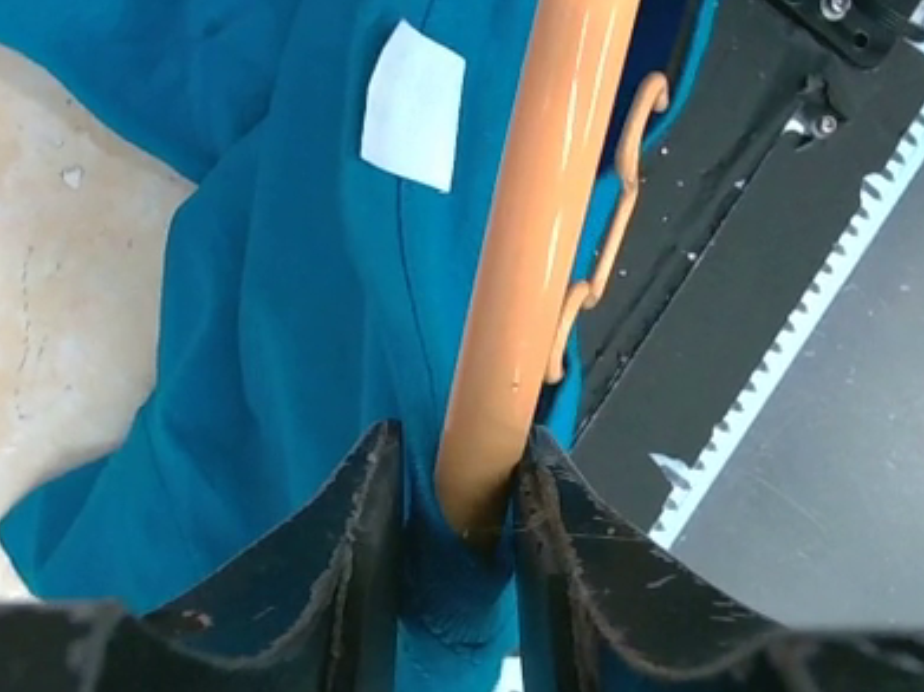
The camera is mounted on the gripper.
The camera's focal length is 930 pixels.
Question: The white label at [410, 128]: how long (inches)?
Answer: Around 1.0 inches

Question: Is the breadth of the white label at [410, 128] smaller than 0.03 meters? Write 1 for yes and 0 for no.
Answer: 1

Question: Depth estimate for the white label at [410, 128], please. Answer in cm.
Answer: Around 15.7 centimeters

